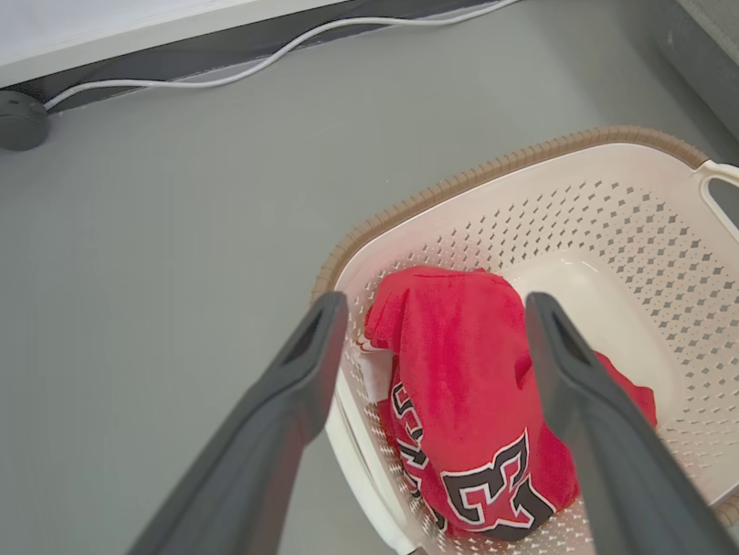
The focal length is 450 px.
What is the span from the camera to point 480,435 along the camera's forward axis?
0.757 ft

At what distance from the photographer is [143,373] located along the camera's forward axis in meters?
0.353

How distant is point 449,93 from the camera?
45.8 centimetres

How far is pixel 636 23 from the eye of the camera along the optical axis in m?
0.494

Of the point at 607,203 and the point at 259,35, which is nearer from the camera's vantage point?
the point at 607,203

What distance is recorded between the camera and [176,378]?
0.351 m

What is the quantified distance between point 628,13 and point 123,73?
22.19 inches

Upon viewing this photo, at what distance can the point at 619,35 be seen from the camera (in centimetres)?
48.7

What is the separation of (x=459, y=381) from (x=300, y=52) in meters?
0.401

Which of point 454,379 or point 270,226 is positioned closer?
point 454,379

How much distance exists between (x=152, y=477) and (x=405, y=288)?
0.225m

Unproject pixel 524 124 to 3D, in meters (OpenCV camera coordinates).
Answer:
(0.157, -0.155, 0.440)

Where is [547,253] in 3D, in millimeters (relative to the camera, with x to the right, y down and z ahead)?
(153, -20, 372)

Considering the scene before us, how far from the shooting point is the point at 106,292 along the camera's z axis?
1.247ft

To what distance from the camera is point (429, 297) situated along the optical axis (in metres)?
0.259

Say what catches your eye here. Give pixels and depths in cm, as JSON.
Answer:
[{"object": "basket", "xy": [686, 333], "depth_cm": 31.2}]

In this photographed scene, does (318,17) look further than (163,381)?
Yes
